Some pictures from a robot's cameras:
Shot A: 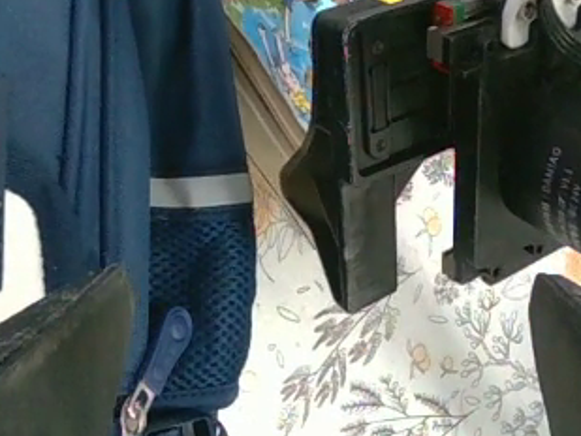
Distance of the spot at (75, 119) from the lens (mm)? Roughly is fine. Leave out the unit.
234

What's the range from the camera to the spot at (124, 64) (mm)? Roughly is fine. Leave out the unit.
253

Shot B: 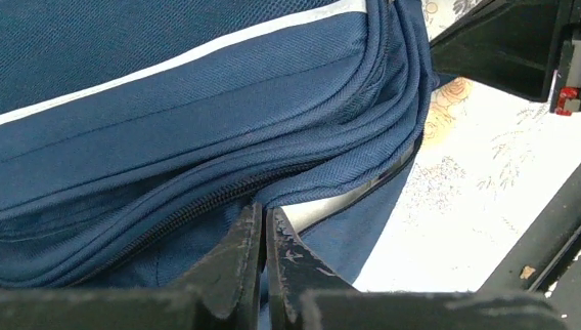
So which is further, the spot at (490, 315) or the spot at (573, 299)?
spot at (573, 299)

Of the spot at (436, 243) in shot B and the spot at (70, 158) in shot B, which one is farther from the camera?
spot at (436, 243) in shot B

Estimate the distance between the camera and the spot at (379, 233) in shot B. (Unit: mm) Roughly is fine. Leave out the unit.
321

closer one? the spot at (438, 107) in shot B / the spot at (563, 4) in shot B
spot at (563, 4) in shot B

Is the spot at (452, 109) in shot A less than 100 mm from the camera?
No.

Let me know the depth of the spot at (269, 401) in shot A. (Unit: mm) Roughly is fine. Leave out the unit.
348

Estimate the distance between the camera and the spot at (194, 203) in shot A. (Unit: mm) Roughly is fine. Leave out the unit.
274

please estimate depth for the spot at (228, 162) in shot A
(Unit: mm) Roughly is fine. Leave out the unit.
277

